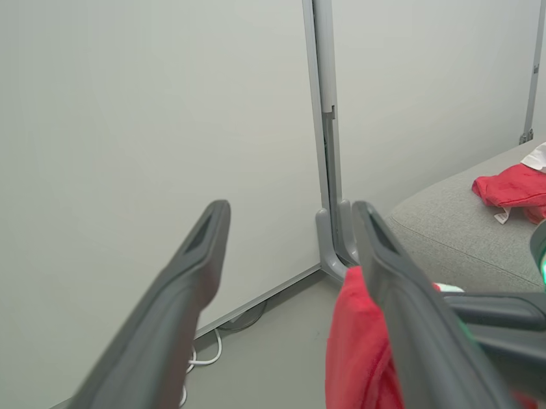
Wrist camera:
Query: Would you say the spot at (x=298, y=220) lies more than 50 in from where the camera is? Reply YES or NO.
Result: NO.
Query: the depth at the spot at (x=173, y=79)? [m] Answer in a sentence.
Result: From the viewpoint of this photo, the spot at (x=173, y=79) is 0.562 m away.
